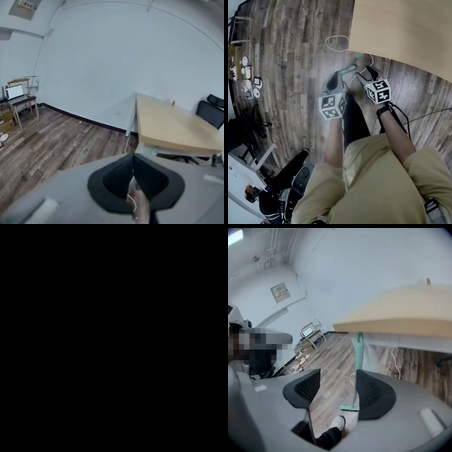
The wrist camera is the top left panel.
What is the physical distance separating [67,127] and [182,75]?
1879mm

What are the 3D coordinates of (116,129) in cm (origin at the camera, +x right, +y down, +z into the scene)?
(7.1, 30.1, 133.8)

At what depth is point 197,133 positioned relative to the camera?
0.241 m

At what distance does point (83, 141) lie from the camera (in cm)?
104.4

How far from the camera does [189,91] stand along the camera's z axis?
0.812 meters

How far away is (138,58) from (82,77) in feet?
2.801

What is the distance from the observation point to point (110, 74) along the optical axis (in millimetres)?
1061

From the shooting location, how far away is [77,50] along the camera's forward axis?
1.043m

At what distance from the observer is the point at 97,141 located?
1092mm

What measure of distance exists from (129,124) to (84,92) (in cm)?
87.1

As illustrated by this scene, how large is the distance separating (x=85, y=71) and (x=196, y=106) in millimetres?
1840

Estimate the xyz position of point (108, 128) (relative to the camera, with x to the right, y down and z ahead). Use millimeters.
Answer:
(-54, 275, 1364)

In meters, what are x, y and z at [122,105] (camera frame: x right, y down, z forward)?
(0.158, -0.099, 1.171)

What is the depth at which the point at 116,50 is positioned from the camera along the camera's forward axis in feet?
3.040

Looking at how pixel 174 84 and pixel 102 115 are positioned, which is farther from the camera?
pixel 102 115

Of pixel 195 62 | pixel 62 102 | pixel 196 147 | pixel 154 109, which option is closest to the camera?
pixel 196 147

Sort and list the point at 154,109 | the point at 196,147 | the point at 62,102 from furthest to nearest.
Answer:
the point at 62,102 → the point at 154,109 → the point at 196,147

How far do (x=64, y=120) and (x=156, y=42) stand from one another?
1.856 meters

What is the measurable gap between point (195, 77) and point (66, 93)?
208.4 centimetres

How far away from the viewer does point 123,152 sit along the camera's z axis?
98.0 centimetres

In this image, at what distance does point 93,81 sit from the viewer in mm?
1162

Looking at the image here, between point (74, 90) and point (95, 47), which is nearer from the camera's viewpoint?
point (95, 47)

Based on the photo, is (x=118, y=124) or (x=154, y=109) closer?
(x=154, y=109)
